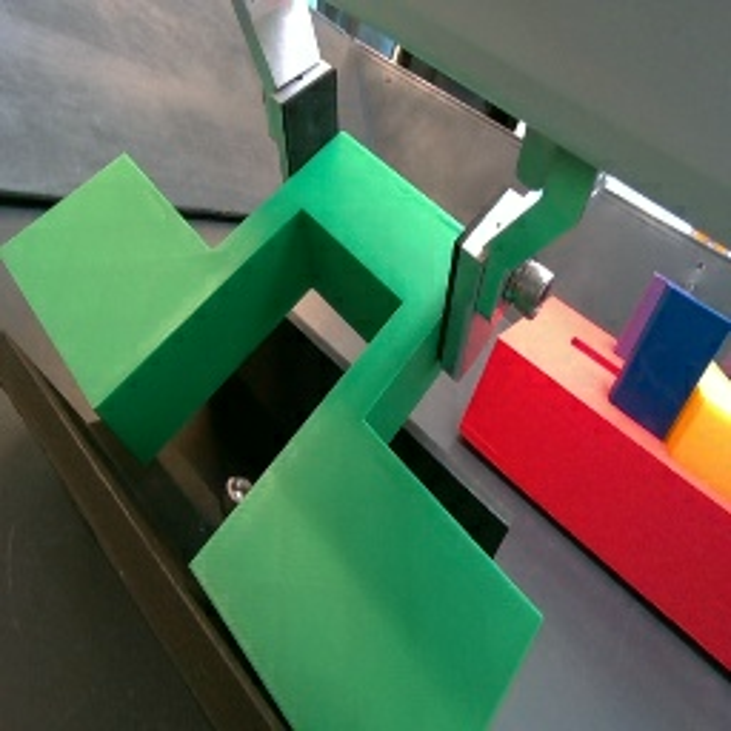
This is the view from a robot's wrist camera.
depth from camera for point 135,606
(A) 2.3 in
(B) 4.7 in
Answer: (B)
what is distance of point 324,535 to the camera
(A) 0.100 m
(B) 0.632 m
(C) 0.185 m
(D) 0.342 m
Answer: (A)
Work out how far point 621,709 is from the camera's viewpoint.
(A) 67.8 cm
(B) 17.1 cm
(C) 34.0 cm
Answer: (B)
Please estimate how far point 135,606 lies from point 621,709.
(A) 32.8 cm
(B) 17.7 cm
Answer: (B)
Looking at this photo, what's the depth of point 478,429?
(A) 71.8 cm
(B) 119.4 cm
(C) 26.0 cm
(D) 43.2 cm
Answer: (C)
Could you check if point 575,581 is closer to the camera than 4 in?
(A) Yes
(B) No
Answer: (B)
